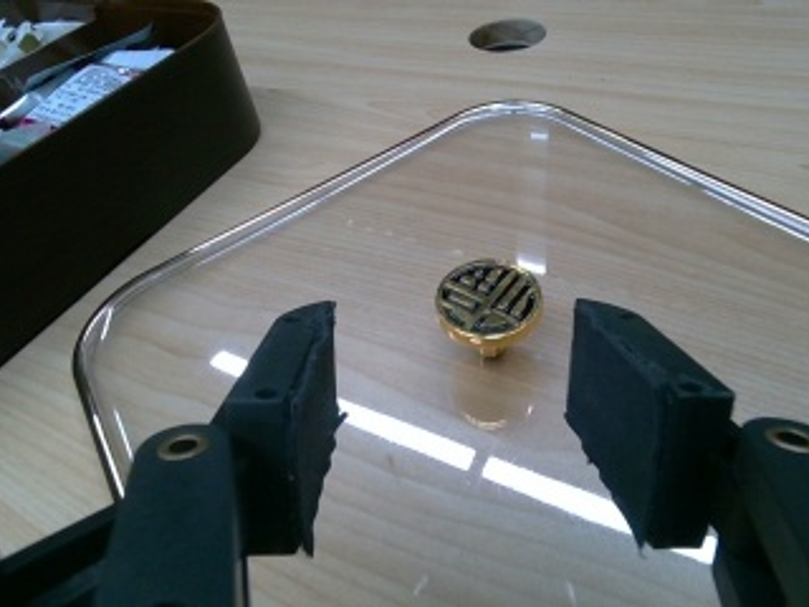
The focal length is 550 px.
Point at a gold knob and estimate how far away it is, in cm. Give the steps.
Position in the image: (489, 302)
Edge pixels: (446, 276), (532, 330)
Apparent span = √((532 - 446)² + (330 - 276)²) = 102 px
Actual span ≈ 3.2 cm
Distance from the camera = focal length × actual span / apparent span = 550 × 3.2 / 102 = 17.3 cm
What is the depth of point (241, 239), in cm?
25.0
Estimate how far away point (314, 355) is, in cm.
8.5
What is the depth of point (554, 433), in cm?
16.9
